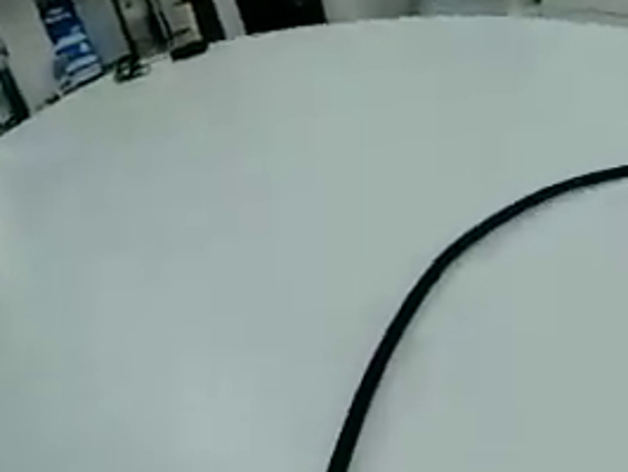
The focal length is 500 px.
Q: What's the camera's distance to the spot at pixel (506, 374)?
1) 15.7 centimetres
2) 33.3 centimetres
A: 1
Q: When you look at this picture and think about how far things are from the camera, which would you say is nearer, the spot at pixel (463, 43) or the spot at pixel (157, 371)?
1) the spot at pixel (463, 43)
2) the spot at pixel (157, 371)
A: 2
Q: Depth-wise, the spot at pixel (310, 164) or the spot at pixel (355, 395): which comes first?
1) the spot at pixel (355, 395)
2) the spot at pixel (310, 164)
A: 1
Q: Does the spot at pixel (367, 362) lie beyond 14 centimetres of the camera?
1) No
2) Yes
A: 2
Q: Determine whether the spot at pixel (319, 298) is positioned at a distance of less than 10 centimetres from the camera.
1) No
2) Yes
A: 1
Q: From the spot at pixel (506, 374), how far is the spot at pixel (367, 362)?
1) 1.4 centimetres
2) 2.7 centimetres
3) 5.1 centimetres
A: 3
